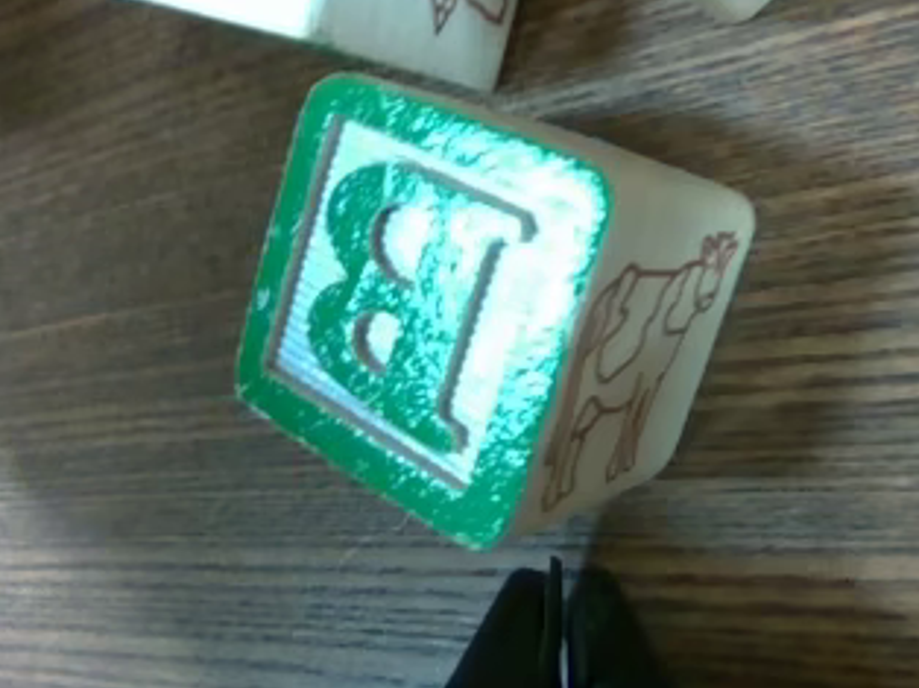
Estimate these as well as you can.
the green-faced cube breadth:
4.0 cm
